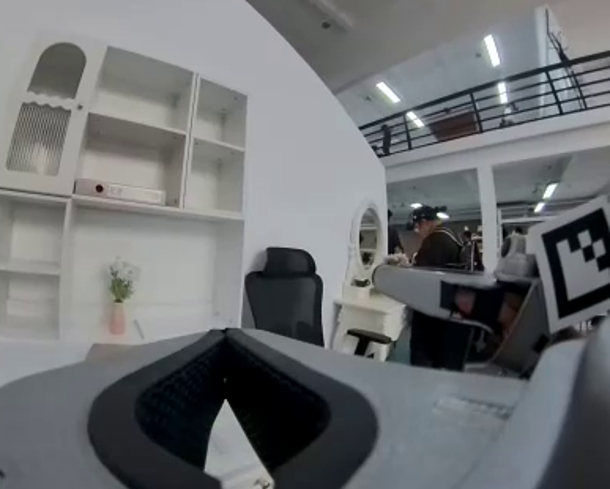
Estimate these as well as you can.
The desk seen at 29,357 and point 229,221: which one is nearer to the camera? Answer "None" if you can't see it. -> The desk seen at 29,357
Quick one: depth of point 292,16, in inches? Roughly is fine. -> 149 in
Give me the range from the camera to point 316,186. Use inches. Roughly is fine. -> 71 in
